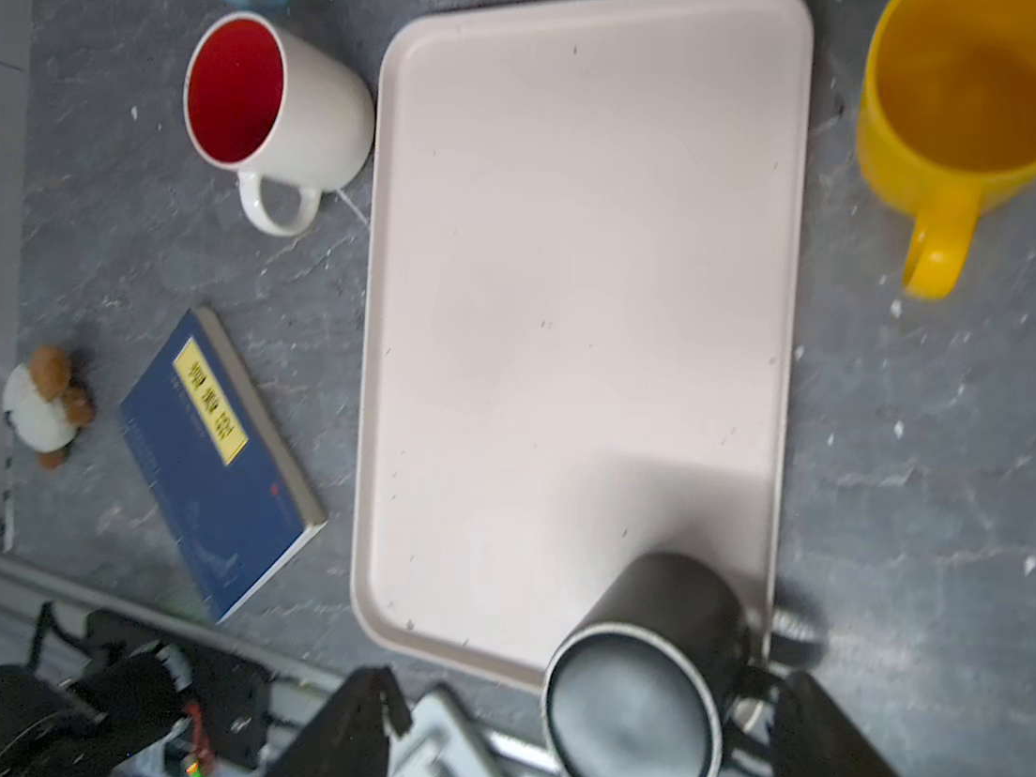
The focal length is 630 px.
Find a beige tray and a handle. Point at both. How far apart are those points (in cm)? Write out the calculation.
Beige tray: at (592, 131), depth ≈ 37.6 cm
Handle: at (949, 217), depth ≈ 23.8 cm
Gap across the image ≈ 15.2 cm
Depth gap = 37.6 - 23.8 = 13.8 cm
Straight-line distance = sqrt(gap across the image^2 + depth gap^2) = sqrt(15.2^2 + 13.8^2) = 20.5 cm
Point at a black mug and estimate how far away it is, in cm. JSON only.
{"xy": [648, 675], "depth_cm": 26.1}
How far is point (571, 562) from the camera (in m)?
0.379
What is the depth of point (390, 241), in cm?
42.5
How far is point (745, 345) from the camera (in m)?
0.344
